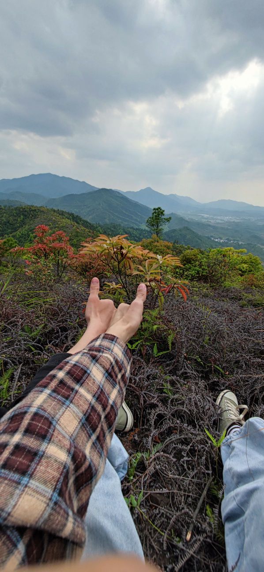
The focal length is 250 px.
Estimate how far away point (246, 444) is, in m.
0.793
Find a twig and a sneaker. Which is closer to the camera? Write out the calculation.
Twig: at (198, 509), depth ≈ 69.6 cm
Sneaker: at (229, 411), depth ≈ 99.1 cm
Comparison: 69.6 < 99.1
Closer to the camera: twig
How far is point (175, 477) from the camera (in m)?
0.766
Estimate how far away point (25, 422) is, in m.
0.499
